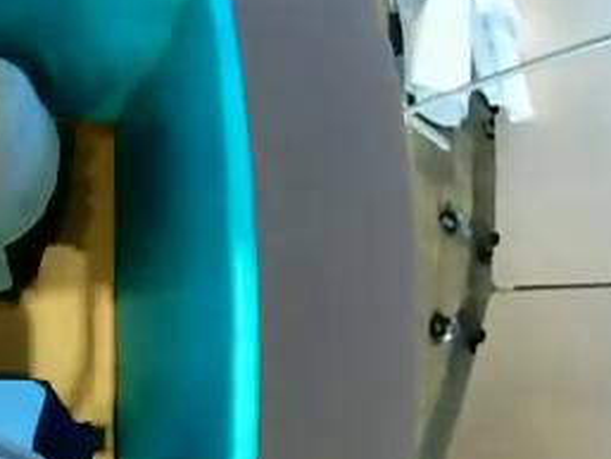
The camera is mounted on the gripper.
[request] Quick one: depth of the point at [243, 27]? Tell me briefly.
[reply] Maybe 13.6 inches.
[request] Taking the point at [286, 407] as the reference, how far behind it is the point at [433, 241] in depth? Tell me briefly.
[reply] About 49.7 inches further away.
[request] Find the depth of the point at [55, 112]. Tell me briefly.
[reply] The point at [55, 112] sits about 9.7 inches away.
[request] Distance of the point at [181, 400] from the lens? Tell me briefly.
[reply] The depth is 6.6 inches.
[request] For this image, determine the depth of the point at [158, 267]. Tell me briefly.
[reply] Approximately 7.8 inches.
[request] How far away from the viewer does the point at [512, 196] sit? Tell me briefly.
[reply] About 63.8 inches.
